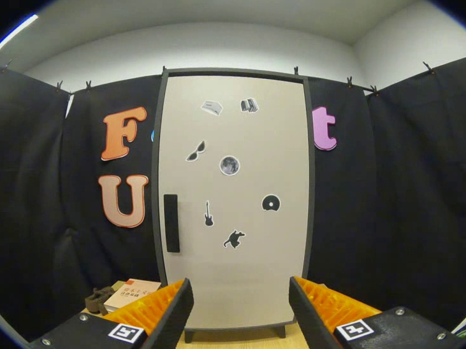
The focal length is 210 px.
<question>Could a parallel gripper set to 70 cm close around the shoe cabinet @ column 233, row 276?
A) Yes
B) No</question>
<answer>A)</answer>
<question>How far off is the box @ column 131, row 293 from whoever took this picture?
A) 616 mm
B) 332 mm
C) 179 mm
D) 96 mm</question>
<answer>A)</answer>
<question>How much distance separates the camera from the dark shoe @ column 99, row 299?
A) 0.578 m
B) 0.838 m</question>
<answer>A)</answer>
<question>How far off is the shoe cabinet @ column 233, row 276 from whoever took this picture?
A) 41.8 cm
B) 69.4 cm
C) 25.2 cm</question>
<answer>A)</answer>
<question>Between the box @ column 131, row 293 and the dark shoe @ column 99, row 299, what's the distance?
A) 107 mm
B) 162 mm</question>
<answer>B)</answer>
